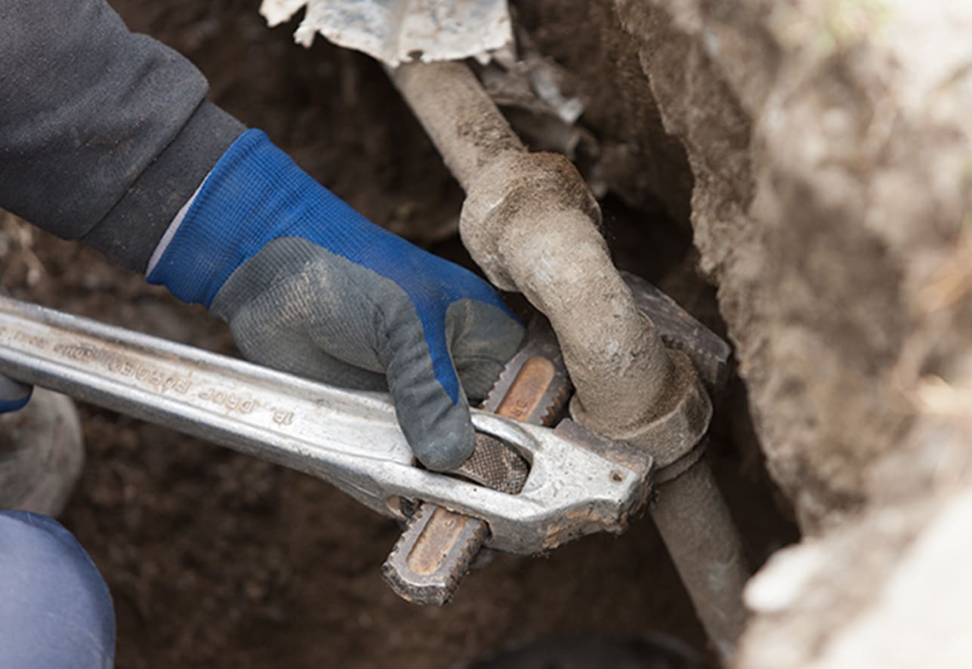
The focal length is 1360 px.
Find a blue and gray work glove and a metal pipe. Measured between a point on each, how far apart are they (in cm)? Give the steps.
Blue and gray work glove: pixel (337, 297), depth ~ 58.8 cm
Metal pipe: pixel (588, 320), depth ~ 55.0 cm
Offset across the image ~ 10.6 cm
Depth offset = 58.8 - 55.0 = 3.8 cm
Total distance = sqrt(offset across the image**2 + depth offset**2) = sqrt(10.6**2 + 3.8**2) = 11.3 cm
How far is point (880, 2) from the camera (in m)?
0.425
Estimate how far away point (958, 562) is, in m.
0.386
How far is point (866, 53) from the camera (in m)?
0.419
